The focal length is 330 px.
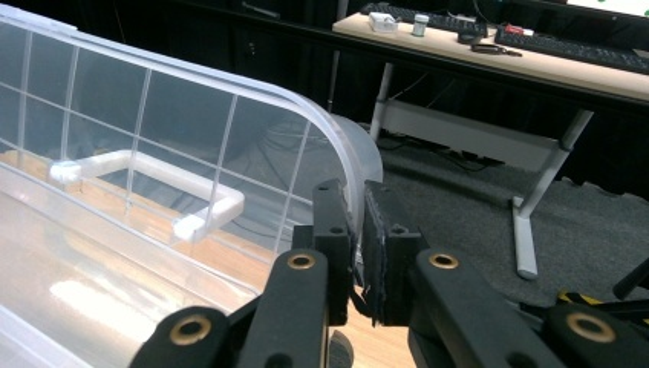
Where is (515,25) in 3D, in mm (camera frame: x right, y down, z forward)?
(720, -597, 1242)

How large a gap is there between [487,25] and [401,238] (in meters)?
1.384

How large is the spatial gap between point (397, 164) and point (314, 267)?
1.759m

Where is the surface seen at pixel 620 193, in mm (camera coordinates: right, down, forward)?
(1562, 52, 1738)

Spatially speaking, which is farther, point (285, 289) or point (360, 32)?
point (360, 32)

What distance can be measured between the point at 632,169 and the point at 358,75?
57.51 inches

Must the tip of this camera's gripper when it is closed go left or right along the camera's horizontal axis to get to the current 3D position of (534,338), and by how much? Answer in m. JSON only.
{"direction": "right", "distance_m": 0.023}

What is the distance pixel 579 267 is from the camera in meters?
1.327

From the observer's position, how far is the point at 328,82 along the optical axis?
195.2 centimetres

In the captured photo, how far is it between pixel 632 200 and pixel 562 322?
2.298 meters

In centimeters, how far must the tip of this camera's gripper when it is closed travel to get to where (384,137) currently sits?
193.5

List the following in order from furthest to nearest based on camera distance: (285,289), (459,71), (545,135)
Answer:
1. (545,135)
2. (459,71)
3. (285,289)

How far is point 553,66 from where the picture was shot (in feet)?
2.936

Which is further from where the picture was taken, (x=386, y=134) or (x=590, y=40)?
(x=386, y=134)

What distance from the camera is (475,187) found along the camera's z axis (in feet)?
5.518

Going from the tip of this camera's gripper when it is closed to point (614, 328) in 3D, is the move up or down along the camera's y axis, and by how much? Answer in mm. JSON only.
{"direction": "down", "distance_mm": 16}

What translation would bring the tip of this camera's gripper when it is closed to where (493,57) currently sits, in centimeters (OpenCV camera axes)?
(46.0, -35.5, 80.0)

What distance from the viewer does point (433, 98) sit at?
1.662m

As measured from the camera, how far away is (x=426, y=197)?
62.46 inches

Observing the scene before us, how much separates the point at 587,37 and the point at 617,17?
0.402ft

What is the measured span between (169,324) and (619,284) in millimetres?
1565

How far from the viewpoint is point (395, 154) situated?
185.7cm

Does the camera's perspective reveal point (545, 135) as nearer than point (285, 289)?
No

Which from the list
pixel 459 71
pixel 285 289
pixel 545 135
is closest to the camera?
pixel 285 289

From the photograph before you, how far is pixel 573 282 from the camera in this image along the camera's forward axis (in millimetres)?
1264

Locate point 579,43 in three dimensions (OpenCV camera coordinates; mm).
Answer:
(846, -464, 1093)

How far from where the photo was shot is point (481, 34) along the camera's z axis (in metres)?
1.053
